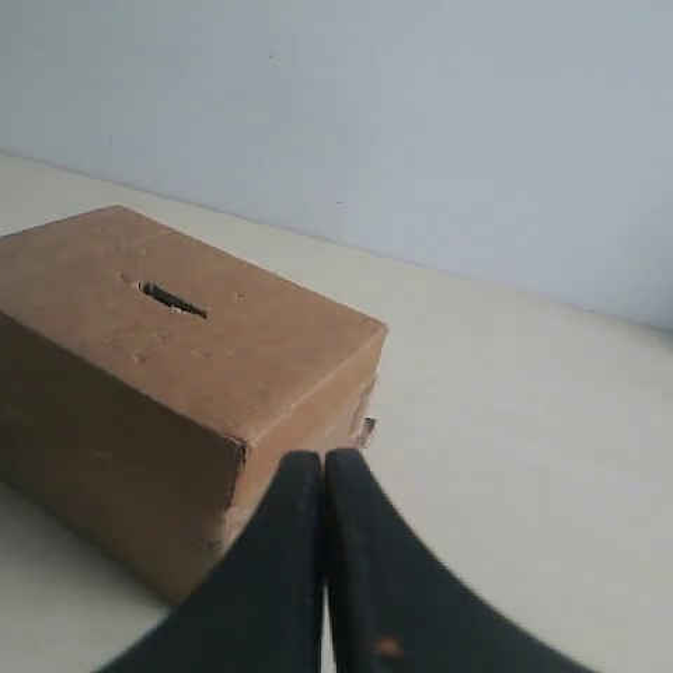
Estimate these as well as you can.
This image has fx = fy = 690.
Prompt: Estimate how far the box seen at x=132, y=372 sits to the left or right of the gripper tips. Answer in a sentence.
Response: Compared with the fingertips, the box seen at x=132, y=372 sits off to the side by 7.3cm left.

Prompt: Tell me how much farther the gripper must advance to line up with the box seen at x=132, y=372. Answer in a sentence.
Response: The along-axis distance from the fingertips to the box seen at x=132, y=372 works out to 15.7cm.

